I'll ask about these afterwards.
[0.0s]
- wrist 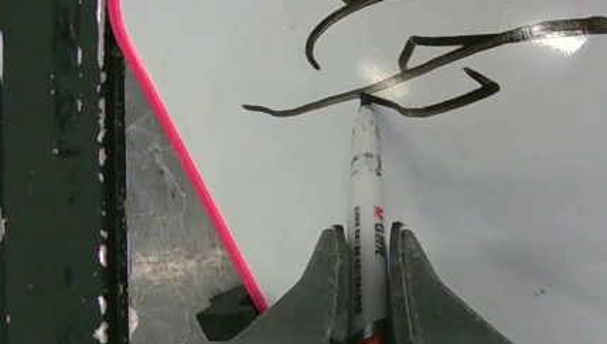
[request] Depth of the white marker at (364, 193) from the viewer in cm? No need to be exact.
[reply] 15cm
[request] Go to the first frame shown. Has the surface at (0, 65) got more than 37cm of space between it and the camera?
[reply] no
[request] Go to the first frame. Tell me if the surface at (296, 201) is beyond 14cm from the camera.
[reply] yes
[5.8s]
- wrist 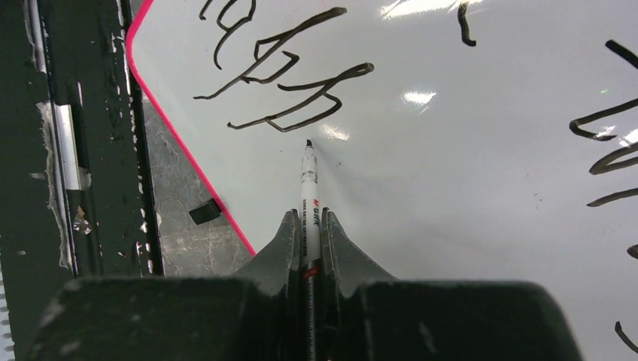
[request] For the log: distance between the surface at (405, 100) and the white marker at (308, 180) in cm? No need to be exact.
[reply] 6cm
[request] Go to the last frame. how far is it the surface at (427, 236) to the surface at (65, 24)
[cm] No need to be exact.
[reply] 31cm
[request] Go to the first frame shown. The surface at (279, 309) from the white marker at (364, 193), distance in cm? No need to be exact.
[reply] 7cm
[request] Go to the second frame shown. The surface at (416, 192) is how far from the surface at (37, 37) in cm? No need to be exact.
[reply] 31cm
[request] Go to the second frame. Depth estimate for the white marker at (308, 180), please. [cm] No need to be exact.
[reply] 16cm
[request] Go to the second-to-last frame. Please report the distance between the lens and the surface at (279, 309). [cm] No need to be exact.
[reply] 9cm
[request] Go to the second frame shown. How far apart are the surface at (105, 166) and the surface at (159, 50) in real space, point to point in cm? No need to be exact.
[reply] 11cm
